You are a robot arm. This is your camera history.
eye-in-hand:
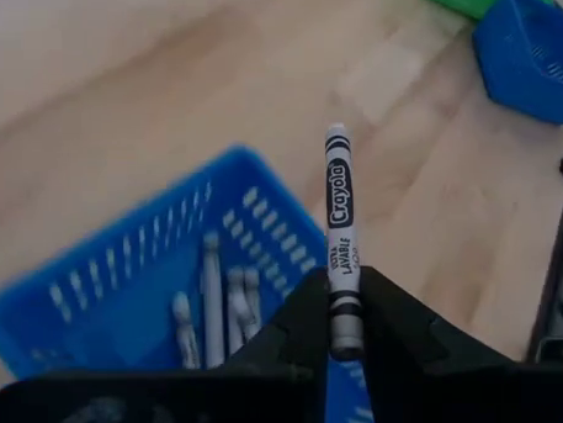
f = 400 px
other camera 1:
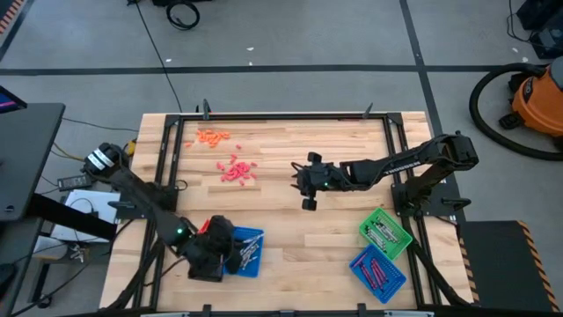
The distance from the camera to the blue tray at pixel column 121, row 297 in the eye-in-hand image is 188 millimetres.
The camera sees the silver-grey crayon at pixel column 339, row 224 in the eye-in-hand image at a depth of 104 millimetres.
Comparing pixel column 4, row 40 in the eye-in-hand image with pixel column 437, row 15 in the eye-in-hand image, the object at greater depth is pixel column 437, row 15 in the eye-in-hand image.
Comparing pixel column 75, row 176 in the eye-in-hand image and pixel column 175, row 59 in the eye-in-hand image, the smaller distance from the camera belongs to pixel column 75, row 176 in the eye-in-hand image.
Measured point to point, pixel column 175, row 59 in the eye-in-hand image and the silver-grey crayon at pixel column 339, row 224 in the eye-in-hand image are 193 millimetres apart.
